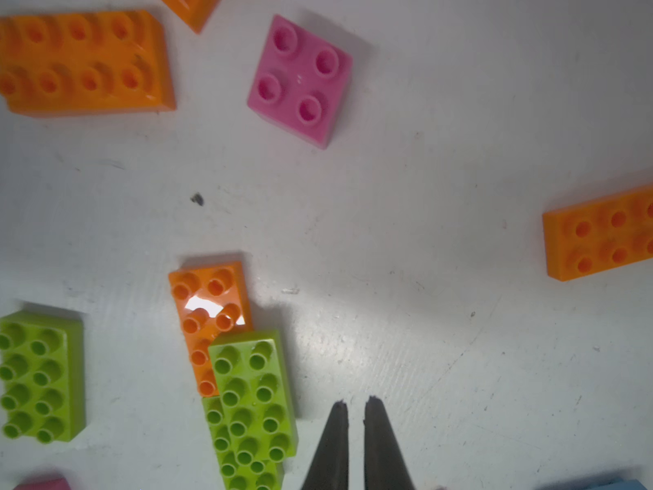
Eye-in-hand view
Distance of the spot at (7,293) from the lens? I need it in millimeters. ~138 millimeters.
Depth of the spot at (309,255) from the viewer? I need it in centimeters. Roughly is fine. ~14 centimeters.
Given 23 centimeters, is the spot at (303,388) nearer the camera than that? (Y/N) Y.
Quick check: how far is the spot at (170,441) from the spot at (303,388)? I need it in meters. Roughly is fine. ~0.08 meters.
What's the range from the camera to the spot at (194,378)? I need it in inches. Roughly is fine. ~6 inches.
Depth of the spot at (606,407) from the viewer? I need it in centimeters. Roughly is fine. ~16 centimeters.
